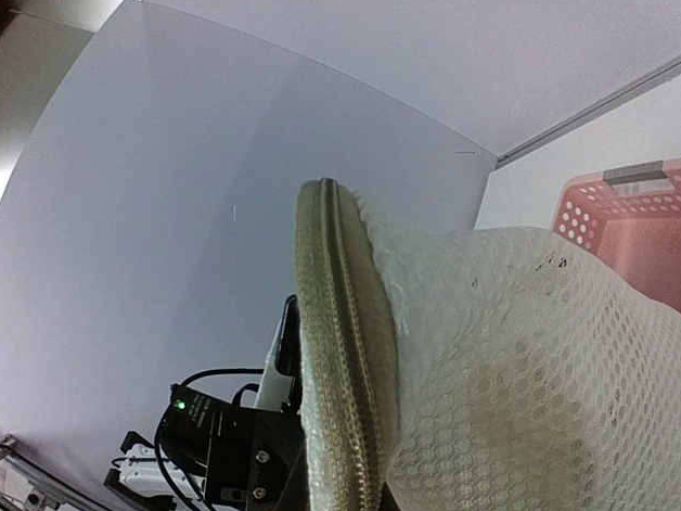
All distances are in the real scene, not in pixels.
Find the distance between pixel 431,21 and pixel 428,105. Roughly is fine. Don't use digits.
=> Twenty-four centimetres.
Pixel 152,220 is how far from the camera? Roughly is fine. Don't use digits.
=> Sixty-four centimetres.
What's the distance from my viewpoint to pixel 385,73? Roughly is fine. Don't use digits.
=> Seventy centimetres.
Pixel 133,27 is how far from the camera? Roughly is fine. Don't use digits.
=> Sixty-six centimetres.
Depth-wise, which is further back, pixel 221,356 or pixel 431,21?
=> Pixel 221,356.
From where this photo was taken, how far away is pixel 169,34? Roughly is fine. Don't use digits.
=> Sixty-seven centimetres.
Estimate depth: pixel 428,105. Roughly is fine. Don't use digits.
=> Seventy-four centimetres.
